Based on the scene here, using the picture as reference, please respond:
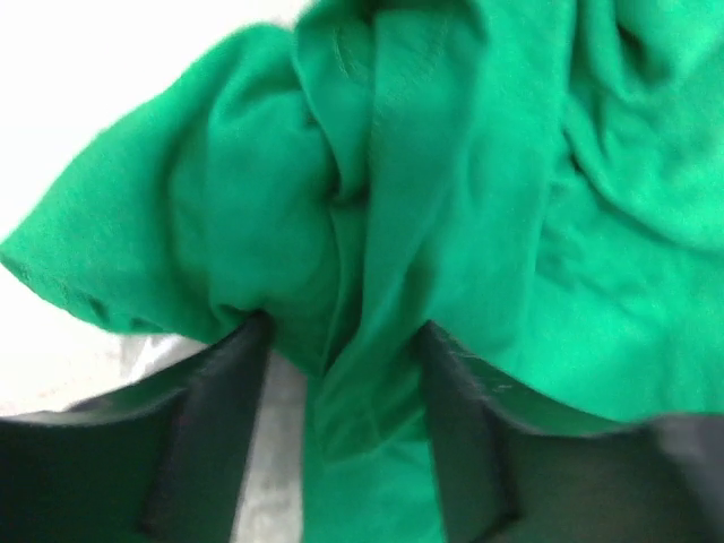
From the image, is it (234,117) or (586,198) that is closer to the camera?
(234,117)

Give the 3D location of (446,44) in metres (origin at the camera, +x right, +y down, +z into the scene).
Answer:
(0.024, -0.065, 0.124)

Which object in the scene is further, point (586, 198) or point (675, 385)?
point (675, 385)

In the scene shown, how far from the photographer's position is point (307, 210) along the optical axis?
131mm

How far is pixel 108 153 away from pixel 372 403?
0.363 feet

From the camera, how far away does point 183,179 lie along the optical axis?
4.76 inches

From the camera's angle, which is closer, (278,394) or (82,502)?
(82,502)

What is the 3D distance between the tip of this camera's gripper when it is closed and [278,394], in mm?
39

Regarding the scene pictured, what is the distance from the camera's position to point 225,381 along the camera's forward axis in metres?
0.10

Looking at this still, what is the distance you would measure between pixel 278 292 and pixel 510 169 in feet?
0.27

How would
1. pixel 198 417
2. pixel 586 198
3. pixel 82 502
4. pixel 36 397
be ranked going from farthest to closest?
1. pixel 586 198
2. pixel 36 397
3. pixel 198 417
4. pixel 82 502

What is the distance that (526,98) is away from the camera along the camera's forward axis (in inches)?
5.24

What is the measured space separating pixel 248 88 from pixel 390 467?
0.466 ft

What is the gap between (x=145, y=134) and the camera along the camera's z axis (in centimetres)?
11.5

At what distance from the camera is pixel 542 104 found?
0.443 ft

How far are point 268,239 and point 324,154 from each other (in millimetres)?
29

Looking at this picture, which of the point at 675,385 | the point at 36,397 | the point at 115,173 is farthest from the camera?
the point at 675,385

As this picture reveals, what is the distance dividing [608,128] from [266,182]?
12.3 cm

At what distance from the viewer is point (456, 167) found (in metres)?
0.13

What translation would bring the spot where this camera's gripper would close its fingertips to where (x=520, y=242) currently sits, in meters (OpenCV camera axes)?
(0.060, -0.028, 0.000)

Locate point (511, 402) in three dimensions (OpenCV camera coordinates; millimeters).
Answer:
(28, 23, 80)

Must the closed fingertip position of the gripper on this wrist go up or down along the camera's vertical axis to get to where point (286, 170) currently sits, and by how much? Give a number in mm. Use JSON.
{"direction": "up", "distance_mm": 47}

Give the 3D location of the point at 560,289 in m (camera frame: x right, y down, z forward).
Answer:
(0.082, 0.006, 0.181)

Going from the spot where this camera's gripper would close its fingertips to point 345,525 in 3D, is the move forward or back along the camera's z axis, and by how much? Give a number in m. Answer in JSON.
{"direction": "forward", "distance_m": 0.027}

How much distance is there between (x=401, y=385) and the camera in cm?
15.3

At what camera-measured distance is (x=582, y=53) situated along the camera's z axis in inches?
5.69

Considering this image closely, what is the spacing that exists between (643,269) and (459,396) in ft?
0.49
